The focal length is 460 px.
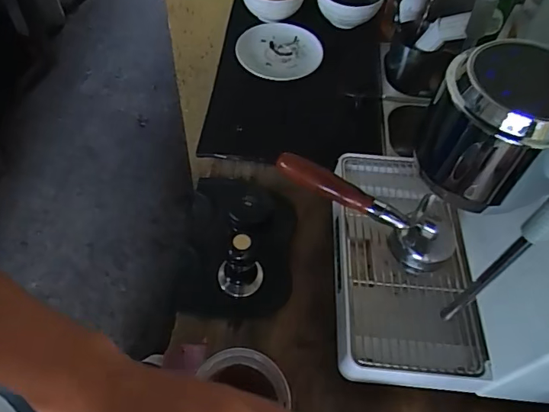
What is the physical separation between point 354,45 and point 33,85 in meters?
1.299

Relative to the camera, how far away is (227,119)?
0.816 metres

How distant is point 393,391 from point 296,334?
0.123m

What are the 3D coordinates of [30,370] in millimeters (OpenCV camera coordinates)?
(-128, 86, 231)

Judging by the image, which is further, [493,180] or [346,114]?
[346,114]

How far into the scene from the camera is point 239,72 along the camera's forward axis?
2.619 feet

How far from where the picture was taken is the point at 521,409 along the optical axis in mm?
505

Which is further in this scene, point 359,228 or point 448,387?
point 359,228

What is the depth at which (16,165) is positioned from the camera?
4.993 feet

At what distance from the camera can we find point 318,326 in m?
0.558

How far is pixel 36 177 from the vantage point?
5.076ft

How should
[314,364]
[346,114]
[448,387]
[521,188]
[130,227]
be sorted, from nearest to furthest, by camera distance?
[521,188]
[448,387]
[314,364]
[346,114]
[130,227]

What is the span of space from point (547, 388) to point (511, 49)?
330 millimetres

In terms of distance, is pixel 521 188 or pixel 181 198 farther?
pixel 181 198

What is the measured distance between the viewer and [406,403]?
0.521 meters

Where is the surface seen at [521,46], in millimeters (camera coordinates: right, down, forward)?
(188, -123, 363)

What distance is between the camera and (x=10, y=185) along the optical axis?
1.469 metres

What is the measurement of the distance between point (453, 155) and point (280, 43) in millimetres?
551

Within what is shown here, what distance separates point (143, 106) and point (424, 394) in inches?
60.02

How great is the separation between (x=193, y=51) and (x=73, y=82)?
953 mm

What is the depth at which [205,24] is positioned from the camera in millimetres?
1025

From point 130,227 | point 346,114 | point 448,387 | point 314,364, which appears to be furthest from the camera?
point 130,227

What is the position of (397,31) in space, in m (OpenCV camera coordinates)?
(0.224, -0.321, 0.853)
